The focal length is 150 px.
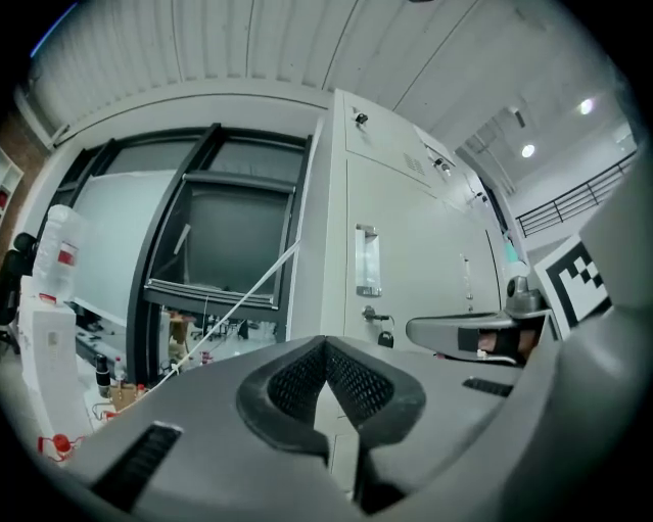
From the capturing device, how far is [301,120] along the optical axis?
1092 millimetres

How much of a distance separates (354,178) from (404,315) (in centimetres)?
24.5

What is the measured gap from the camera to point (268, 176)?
44.90 inches

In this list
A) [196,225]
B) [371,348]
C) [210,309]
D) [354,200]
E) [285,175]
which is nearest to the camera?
[371,348]

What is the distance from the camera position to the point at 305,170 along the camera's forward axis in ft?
3.78

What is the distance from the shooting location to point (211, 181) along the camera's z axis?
2.847ft

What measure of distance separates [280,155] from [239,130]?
0.50 meters

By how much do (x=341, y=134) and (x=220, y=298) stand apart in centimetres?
89.4

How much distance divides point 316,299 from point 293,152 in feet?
5.20

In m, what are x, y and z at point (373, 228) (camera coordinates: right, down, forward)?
(0.075, -0.052, 0.238)

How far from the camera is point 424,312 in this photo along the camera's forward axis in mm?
226

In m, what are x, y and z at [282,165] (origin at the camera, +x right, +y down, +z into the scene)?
(-0.387, -0.845, 1.215)

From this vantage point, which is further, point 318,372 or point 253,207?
point 253,207

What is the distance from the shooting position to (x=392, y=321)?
0.667ft

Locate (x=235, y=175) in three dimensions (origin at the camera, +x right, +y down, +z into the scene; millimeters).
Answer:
(-646, -614, 923)

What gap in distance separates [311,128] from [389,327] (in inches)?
65.72

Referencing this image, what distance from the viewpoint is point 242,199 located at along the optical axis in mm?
1018

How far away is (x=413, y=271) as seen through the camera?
240 mm

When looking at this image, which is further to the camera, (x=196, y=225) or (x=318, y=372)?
(x=196, y=225)

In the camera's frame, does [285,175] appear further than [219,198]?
Yes

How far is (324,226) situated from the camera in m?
0.23

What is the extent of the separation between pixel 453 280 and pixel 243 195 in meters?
1.27

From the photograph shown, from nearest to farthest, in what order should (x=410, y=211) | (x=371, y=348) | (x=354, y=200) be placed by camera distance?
1. (x=371, y=348)
2. (x=354, y=200)
3. (x=410, y=211)
